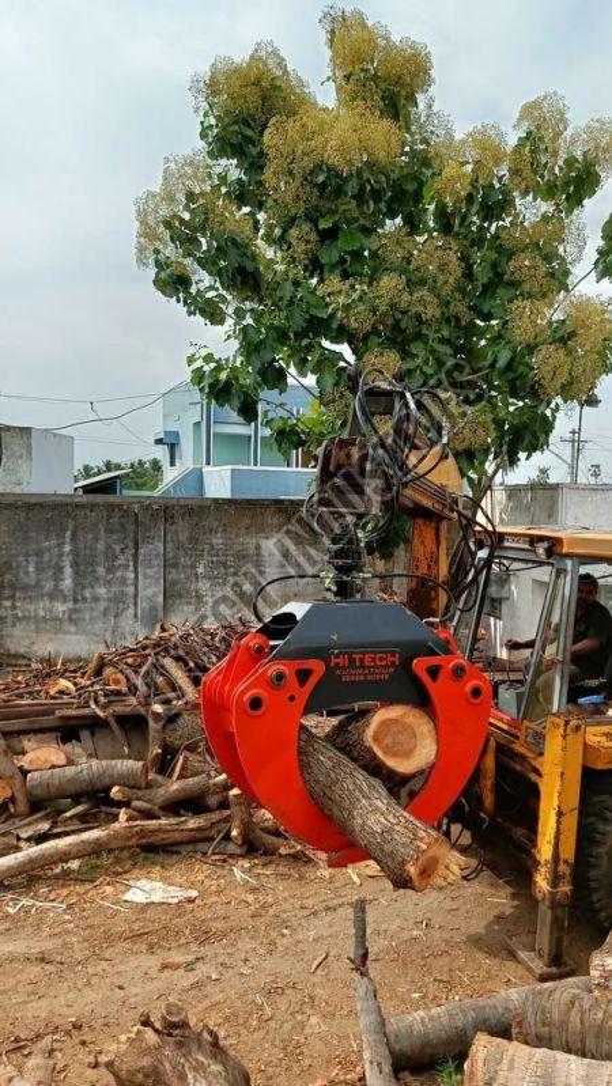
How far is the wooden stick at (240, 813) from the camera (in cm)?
576.6
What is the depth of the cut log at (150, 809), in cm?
598.0
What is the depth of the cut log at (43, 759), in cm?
611.1
